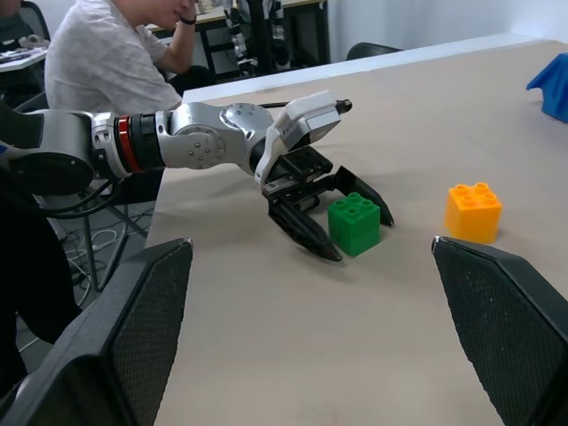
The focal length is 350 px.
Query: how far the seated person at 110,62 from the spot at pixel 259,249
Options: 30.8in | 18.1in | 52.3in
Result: 30.8in
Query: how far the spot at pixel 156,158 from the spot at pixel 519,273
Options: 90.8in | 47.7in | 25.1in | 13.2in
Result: 13.2in
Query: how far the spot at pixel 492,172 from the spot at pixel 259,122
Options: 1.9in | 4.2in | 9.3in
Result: 9.3in
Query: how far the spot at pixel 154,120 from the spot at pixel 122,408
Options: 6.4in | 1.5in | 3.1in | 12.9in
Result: 12.9in
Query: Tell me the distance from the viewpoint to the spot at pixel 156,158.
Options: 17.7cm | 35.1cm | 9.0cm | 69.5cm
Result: 35.1cm
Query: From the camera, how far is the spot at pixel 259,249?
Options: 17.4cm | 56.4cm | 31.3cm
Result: 31.3cm
